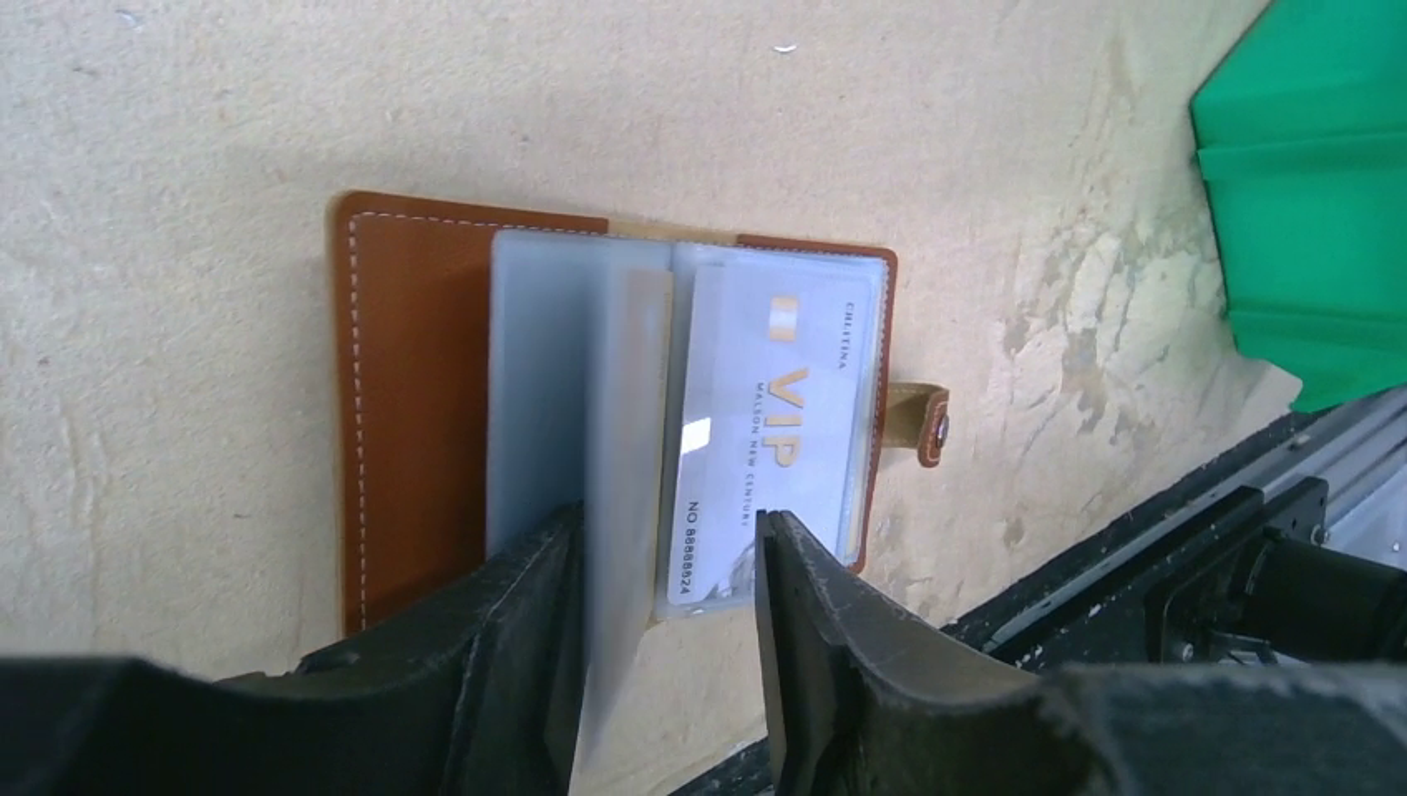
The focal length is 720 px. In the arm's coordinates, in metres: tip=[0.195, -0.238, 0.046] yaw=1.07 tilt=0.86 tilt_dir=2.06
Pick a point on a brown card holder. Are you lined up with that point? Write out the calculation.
Brown card holder: at (412, 244)
Going straight down, the gripper lands at: (648, 503)
Error right in the image ≈ -0.047 m
Error up in the image ≈ 0.054 m
Image right, in the arm's axes = (cos(yaw), sin(yaw)) = (cos(1.07), sin(1.07)) = (0.480, 0.877)
Image up, in the arm's axes = (-sin(yaw), cos(yaw)) = (-0.877, 0.480)
Move = error right × image right + error up × image up = -0.047 × (0.480, 0.877) + 0.054 × (-0.877, 0.480) = (-0.070, -0.015) m
Goal = tip + move = (0.195, -0.238) + (-0.070, -0.015) = (0.125, -0.253) m
Distance to move = √((-0.070)² + (-0.015)²) = 0.072 m
Lined up (within 0.02 m)? 0.072 ≥ 0.02, so no
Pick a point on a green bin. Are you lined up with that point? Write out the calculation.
Green bin: at (1301, 98)
Going straight down, the gripper lands at: (648, 503)
Error right in the image ≈ 0.267 m
Error up in the image ≈ 0.121 m
Image right, in the arm's axes = (cos(yaw), sin(yaw)) = (cos(1.07), sin(1.07)) = (0.480, 0.877)
Image up, in the arm's axes = (-sin(yaw), cos(yaw)) = (-0.877, 0.480)
Move = error right × image right + error up × image up = 0.267 × (0.480, 0.877) + 0.121 × (-0.877, 0.480) = (0.022, 0.292) m
Goal = tip + move = (0.195, -0.238) + (0.022, 0.292) = (0.217, 0.054) m
Distance to move = √(0.022² + 0.292²) = 0.293 m
Lined up (within 0.02 m)? 0.293 ≥ 0.02, so no
